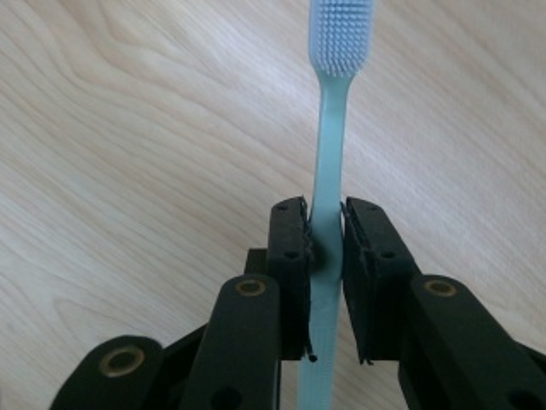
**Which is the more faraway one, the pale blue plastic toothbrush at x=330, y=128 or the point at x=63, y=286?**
point at x=63, y=286

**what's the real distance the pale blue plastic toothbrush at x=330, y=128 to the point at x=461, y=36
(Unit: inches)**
4.5

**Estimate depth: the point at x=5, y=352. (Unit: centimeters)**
18.4

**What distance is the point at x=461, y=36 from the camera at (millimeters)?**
163

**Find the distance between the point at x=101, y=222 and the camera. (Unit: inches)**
7.0

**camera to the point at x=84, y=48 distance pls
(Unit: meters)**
0.179

